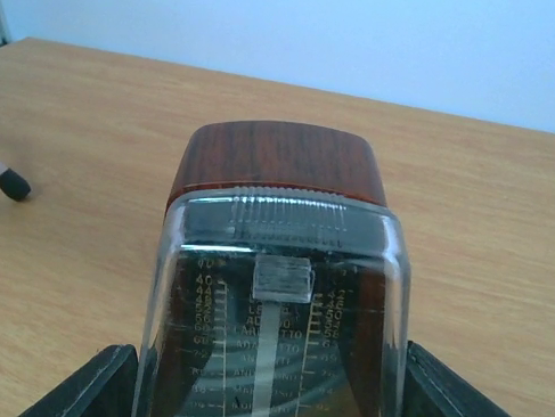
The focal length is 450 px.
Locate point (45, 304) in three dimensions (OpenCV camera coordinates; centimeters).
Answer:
(-15.5, 6.4, 29.1)

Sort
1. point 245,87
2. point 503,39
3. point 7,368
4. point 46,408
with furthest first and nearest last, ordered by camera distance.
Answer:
point 245,87 > point 503,39 > point 7,368 > point 46,408

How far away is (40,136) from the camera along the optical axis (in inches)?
18.30

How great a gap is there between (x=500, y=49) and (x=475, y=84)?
0.047 metres

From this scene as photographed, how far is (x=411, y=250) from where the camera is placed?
0.365 m

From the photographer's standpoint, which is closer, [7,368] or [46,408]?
[46,408]

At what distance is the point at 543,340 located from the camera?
0.990 ft

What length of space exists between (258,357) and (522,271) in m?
0.341

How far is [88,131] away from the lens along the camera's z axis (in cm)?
47.9

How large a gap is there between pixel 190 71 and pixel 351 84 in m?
0.227

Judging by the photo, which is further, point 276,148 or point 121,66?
point 121,66

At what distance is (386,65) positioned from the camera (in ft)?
1.878

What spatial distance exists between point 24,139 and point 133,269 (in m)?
0.238

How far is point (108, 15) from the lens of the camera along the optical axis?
0.647 metres

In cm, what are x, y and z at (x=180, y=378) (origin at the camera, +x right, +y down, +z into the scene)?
(-1.7, 2.9, 7.5)

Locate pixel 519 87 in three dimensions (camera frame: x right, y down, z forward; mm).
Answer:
(287, -144, 541)

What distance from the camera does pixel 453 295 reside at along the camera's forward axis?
328mm

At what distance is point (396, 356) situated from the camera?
7.9 centimetres

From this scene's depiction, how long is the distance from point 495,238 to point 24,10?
2.425 feet

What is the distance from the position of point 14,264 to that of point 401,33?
0.480 metres

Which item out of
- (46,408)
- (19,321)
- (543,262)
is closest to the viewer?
(46,408)

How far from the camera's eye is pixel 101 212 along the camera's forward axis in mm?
372

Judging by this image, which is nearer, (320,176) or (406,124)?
(320,176)
